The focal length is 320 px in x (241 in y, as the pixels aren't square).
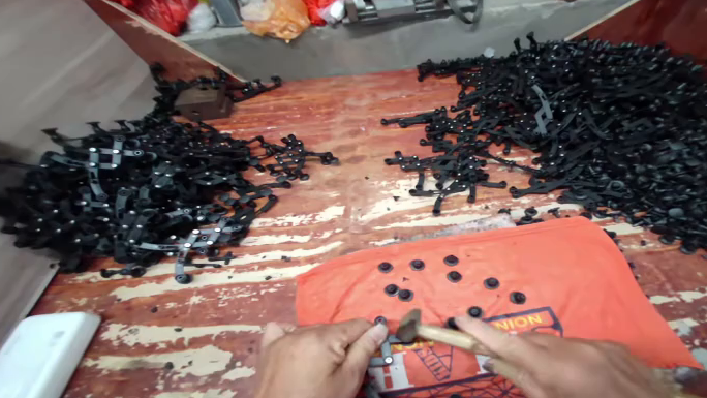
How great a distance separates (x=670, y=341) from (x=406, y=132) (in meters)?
0.486

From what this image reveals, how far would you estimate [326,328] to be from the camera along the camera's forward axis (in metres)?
0.258

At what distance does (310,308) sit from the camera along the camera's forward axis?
1.138ft

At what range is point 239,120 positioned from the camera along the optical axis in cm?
68.0

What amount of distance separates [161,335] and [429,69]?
707 millimetres

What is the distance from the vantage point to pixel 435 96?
605mm

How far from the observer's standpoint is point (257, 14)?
642 mm

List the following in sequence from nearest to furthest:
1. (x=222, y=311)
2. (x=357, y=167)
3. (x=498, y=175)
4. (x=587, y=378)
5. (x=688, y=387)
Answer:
1. (x=587, y=378)
2. (x=688, y=387)
3. (x=222, y=311)
4. (x=498, y=175)
5. (x=357, y=167)

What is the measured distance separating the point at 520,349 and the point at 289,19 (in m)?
0.741

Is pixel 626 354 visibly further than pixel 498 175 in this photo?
No

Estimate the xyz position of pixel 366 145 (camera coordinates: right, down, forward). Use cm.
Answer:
(2.7, -11.6, 54.5)

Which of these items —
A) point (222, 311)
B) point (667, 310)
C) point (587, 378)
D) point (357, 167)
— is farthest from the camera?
point (357, 167)

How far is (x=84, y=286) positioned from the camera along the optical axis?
465mm

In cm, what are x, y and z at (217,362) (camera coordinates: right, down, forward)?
(-13.4, 22.1, 35.0)

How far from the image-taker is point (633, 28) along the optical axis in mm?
564

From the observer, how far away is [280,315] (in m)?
0.367

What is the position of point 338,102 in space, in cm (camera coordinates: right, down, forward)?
(-2.2, -24.9, 66.1)

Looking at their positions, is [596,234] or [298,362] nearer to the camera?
[298,362]

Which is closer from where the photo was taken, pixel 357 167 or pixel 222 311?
pixel 222 311

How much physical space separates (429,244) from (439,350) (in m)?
0.143

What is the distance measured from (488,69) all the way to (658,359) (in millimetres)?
660

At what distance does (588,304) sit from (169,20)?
87.0 cm

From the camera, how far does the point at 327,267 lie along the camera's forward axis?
37.5cm
